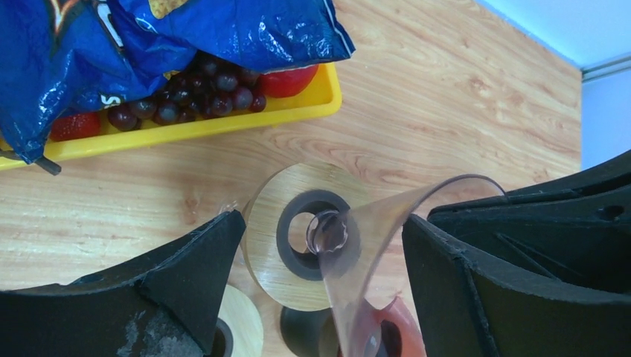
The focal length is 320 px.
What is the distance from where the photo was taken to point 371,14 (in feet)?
1.450

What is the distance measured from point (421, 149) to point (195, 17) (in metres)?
0.349

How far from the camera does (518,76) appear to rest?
60.7cm

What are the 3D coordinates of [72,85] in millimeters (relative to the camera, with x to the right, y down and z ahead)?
(-146, -56, 187)

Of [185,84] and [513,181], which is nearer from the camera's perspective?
[185,84]

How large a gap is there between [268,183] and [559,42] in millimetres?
781

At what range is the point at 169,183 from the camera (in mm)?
306

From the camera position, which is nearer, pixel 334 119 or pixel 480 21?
pixel 334 119

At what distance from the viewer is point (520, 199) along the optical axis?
0.159m

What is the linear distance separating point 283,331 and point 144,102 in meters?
0.261

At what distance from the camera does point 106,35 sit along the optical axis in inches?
7.59

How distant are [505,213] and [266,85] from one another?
23.1 centimetres

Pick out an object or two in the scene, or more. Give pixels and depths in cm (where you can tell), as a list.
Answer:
- blue bag (149, 37): 22.2 cm
- collar (268, 260): 19.8 cm
- clear cone (372, 252)

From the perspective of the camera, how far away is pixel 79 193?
0.272 m

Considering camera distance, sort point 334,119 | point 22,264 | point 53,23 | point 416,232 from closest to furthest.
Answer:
point 416,232, point 53,23, point 22,264, point 334,119

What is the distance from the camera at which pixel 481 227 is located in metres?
0.160

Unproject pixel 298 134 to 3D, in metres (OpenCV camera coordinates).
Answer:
(-0.027, -0.054, 0.375)

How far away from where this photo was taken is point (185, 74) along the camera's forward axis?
0.873 feet
